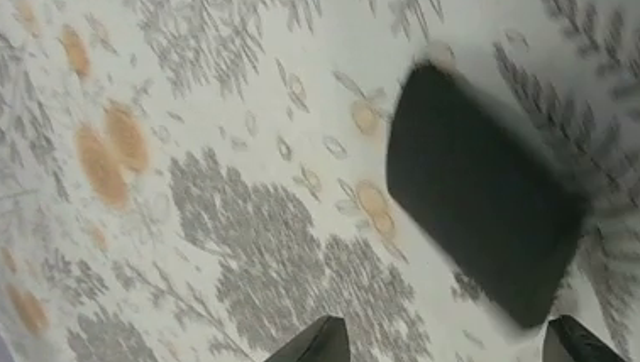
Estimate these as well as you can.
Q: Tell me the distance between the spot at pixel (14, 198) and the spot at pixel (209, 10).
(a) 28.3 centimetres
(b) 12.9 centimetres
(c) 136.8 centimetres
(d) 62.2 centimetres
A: (a)
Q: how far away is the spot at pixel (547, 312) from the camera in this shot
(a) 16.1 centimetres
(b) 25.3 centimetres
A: (a)
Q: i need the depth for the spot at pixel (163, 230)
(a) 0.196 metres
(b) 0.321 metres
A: (b)
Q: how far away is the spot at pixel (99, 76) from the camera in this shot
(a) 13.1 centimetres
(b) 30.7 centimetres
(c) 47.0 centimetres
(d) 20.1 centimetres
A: (b)
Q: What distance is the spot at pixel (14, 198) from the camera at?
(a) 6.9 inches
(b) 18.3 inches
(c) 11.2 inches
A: (b)
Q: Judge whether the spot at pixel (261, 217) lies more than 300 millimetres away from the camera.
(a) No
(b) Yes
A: (a)
